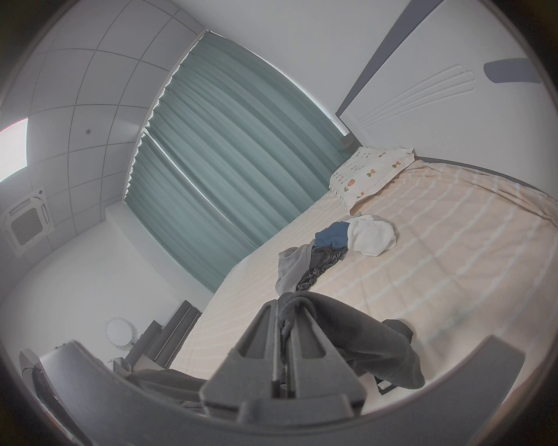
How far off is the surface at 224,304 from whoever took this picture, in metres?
1.06 m
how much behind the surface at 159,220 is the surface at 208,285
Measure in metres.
0.42 m
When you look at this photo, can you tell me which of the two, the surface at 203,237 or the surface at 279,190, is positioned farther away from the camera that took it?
the surface at 203,237
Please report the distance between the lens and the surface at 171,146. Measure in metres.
1.64 m
